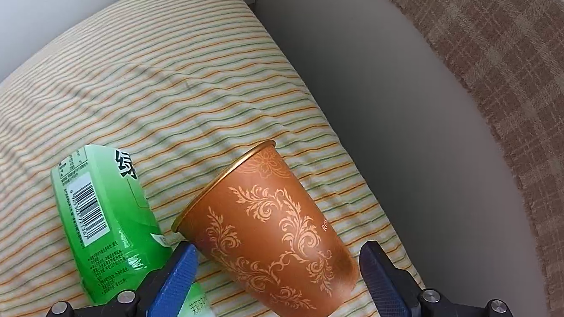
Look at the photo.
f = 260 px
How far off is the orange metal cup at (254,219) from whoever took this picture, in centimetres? That's 10.5 cm.
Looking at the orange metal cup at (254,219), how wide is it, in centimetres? Around 5.3 cm, I'd say.
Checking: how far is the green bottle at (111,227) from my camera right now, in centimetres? I'd say 9.8 cm.
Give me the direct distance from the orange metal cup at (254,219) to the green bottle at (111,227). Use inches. My estimate is 2.6 in.
